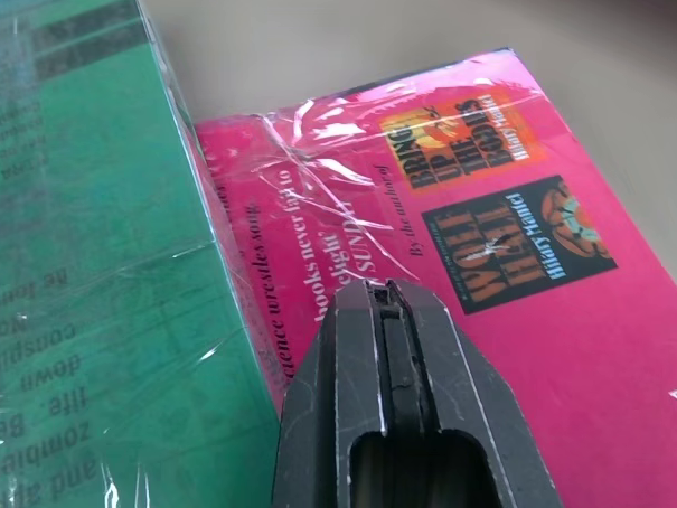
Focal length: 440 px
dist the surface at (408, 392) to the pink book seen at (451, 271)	5.8 cm
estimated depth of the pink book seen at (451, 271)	11.7 cm
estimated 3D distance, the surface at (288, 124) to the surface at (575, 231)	8.6 cm
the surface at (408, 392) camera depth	6.4 cm
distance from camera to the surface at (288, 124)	13.2 cm
